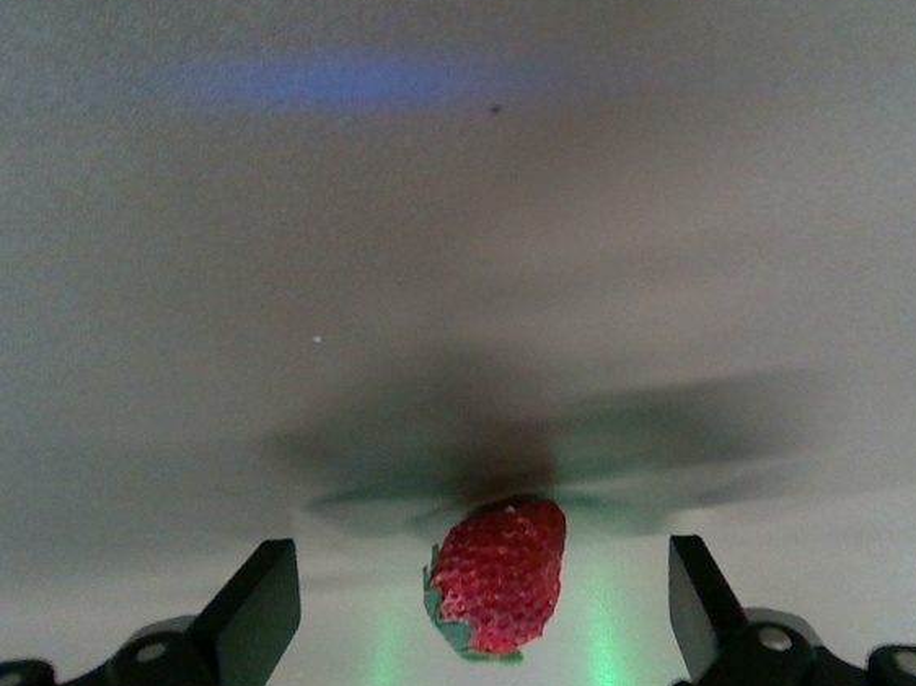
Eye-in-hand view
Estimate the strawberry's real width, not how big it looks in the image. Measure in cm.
3.1
